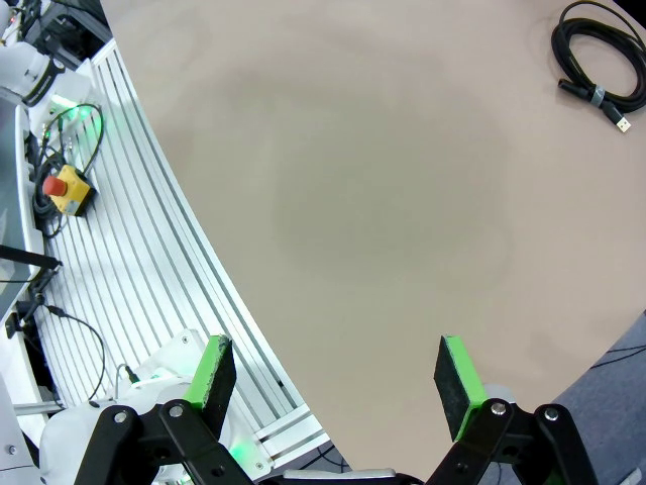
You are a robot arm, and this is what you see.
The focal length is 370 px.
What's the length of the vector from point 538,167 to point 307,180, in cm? Looks like 22.2 cm.
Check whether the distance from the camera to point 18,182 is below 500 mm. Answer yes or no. No.
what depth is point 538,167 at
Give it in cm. Roughly 29.1 cm.
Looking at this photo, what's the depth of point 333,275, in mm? It's roughly 328 mm from the lens.
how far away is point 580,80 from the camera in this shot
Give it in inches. I'd say 10.8 in.
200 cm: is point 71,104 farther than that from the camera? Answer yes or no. No.
